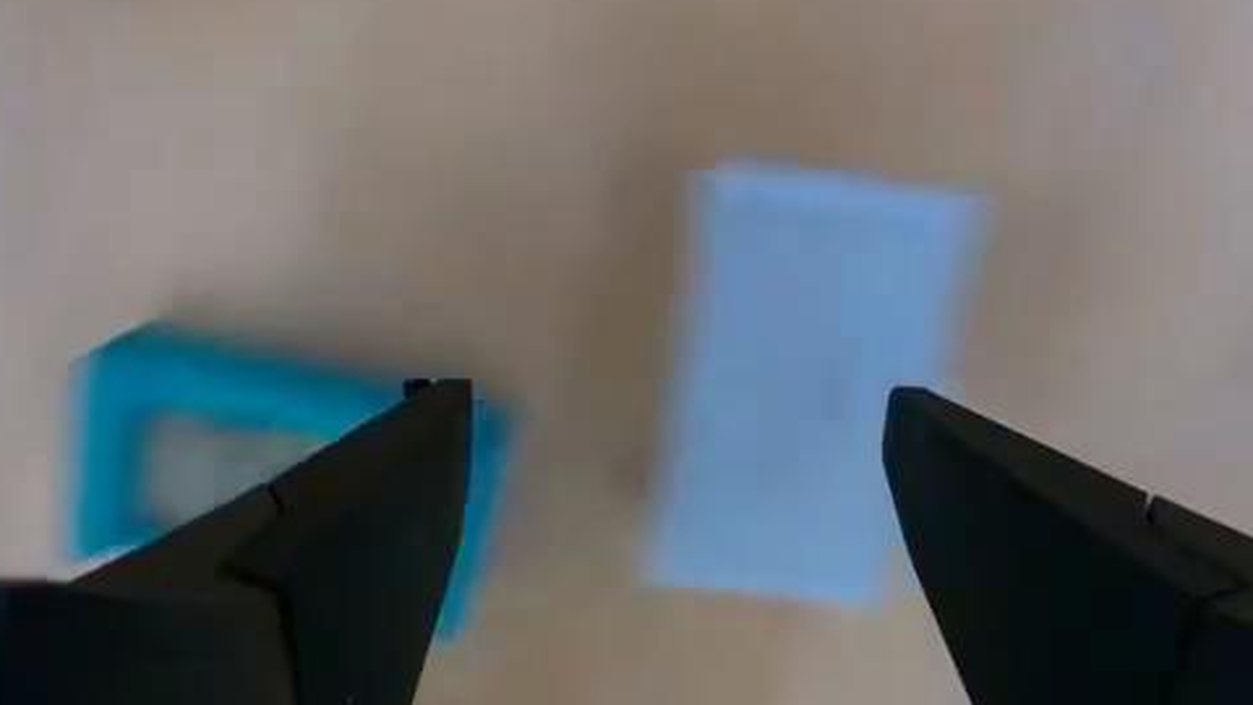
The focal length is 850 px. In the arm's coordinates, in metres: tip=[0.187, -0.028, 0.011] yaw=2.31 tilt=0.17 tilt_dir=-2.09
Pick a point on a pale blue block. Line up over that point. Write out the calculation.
Pale blue block: pixel (813, 382)
Spot straight below the gripper: (671, 364)
Error right in the picture ≈ 0.022 m
Error up in the picture ≈ -0.003 m
Picture right, in the arm's axes = (cos(yaw), sin(yaw)) = (cos(2.31), sin(2.31)) = (-0.674, 0.739)
Picture up, in the arm's axes = (-sin(yaw), cos(yaw)) = (-0.739, -0.674)
Move = error right × picture right + error up × picture up = 0.022 × (-0.674, 0.739) + (-0.003) × (-0.739, -0.674) = (-0.013, 0.018) m
Goal = tip + move = (0.187, -0.028) + (-0.013, 0.018) = (0.174, -0.010) m
Distance to move = √((-0.013)² + 0.018²) = 0.022 m
Lined up to begin with (within 0.02 m)? 0.022 ≥ 0.02, so no
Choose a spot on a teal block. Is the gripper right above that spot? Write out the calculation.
Teal block: pixel (186, 450)
Spot straight below the gripper: (671, 364)
Error right in the picture ≈ -0.079 m
Error up in the picture ≈ -0.014 m
Picture right, in the arm's axes = (cos(yaw), sin(yaw)) = (cos(2.31), sin(2.31)) = (-0.674, 0.739)
Picture up, in the arm's axes = (-sin(yaw), cos(yaw)) = (-0.739, -0.674)
Move = error right × picture right + error up × picture up = -0.079 × (-0.674, 0.739) + (-0.014) × (-0.739, -0.674) = (0.064, -0.049) m
Goal = tip + move = (0.187, -0.028) + (0.064, -0.049) = (0.251, -0.077) m
Distance to move = √(0.064² + (-0.049)²) = 0.081 m
Lined up (within 0.02 m)? 0.081 ≥ 0.02, so no
